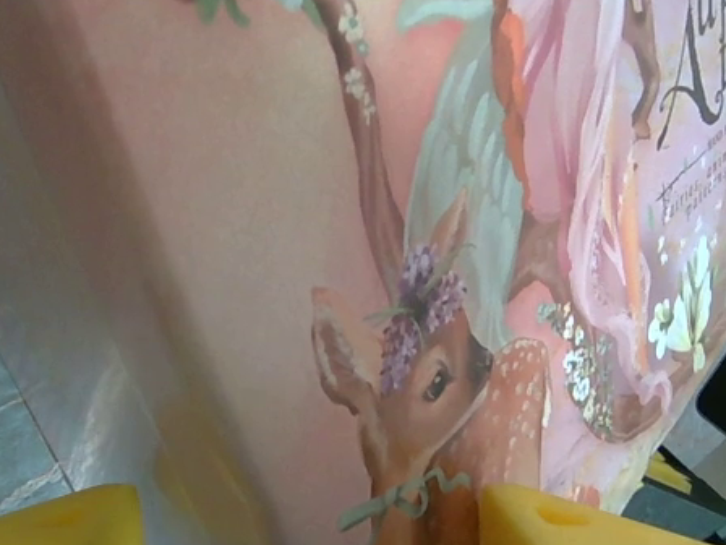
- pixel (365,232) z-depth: 0.070 m
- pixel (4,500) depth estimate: 0.122 m
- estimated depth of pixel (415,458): 0.080 m
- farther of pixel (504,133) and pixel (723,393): pixel (723,393)
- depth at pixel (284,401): 0.065 m
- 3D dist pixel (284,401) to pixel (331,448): 0.009 m
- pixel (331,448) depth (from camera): 0.070 m
